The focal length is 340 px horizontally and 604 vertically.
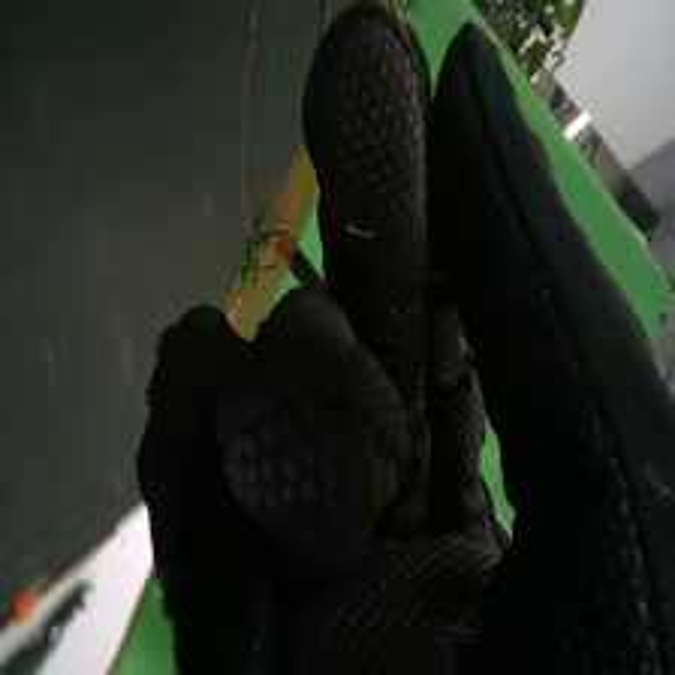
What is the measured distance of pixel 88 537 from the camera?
9.11 inches

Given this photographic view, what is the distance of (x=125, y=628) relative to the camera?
39.5 centimetres

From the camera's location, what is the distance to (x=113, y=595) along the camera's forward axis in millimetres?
315

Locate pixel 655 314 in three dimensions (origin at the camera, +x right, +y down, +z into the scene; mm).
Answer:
(1161, -42, 1246)

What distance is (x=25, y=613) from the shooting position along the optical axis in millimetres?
195

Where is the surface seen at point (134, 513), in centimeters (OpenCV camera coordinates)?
(-17.8, 8.6, 29.0)

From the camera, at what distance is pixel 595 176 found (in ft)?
4.14

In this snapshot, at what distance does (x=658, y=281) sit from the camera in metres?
1.25

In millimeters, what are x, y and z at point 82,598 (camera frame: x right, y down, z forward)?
(-196, 112, 256)

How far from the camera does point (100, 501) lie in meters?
0.23

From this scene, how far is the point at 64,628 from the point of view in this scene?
9.68 inches

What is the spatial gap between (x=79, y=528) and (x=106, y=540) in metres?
0.04

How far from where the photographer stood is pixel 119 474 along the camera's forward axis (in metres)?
0.24
